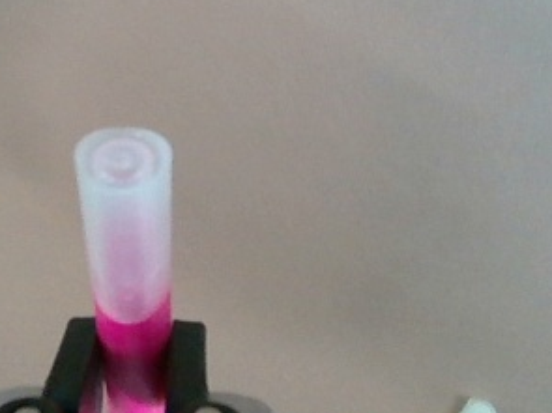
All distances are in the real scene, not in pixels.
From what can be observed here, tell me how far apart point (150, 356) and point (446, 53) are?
187mm

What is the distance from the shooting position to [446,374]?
39.1 cm

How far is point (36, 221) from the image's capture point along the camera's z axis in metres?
0.33

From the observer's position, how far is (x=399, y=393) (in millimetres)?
399

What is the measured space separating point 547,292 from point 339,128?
13.4 centimetres

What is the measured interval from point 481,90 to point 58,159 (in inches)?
6.95

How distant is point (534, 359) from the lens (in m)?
0.39

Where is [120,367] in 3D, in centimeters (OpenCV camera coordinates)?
(-3.2, 3.2, 14.8)

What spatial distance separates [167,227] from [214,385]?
0.28m

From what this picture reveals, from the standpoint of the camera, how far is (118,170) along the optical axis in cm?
11.3

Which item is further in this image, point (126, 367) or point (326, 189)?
point (326, 189)

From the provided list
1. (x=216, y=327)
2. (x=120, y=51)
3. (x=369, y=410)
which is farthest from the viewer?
(x=369, y=410)

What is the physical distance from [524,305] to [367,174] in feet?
0.35

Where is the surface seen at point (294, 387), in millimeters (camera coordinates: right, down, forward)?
(8, 93, 395)

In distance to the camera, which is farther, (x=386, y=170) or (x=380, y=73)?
(x=386, y=170)

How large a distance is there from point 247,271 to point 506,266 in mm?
117

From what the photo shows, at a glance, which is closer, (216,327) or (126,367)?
(126,367)

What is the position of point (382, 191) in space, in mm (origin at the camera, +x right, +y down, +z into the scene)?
(45, -7, 322)

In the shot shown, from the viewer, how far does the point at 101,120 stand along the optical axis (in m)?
0.29

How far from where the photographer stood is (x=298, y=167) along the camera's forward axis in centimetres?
31.3

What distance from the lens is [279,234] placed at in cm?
33.4

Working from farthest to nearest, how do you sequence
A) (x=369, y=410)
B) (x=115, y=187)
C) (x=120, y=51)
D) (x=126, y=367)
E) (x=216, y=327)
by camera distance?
(x=369, y=410) > (x=216, y=327) > (x=120, y=51) > (x=126, y=367) > (x=115, y=187)

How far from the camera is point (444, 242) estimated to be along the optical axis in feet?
1.12
